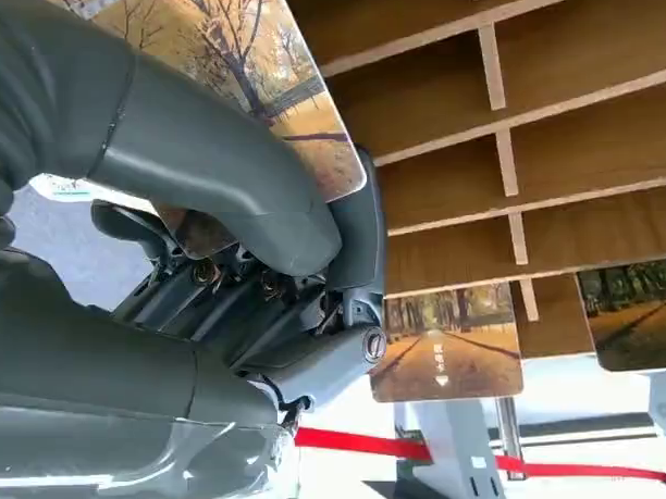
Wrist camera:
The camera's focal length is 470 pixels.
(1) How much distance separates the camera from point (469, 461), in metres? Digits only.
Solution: 1.284
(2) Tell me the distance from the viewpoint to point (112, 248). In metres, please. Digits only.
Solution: 2.024
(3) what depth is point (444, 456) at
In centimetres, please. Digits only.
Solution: 128.7
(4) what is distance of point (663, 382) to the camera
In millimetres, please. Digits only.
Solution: 2852
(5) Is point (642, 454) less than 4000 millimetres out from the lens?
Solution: No
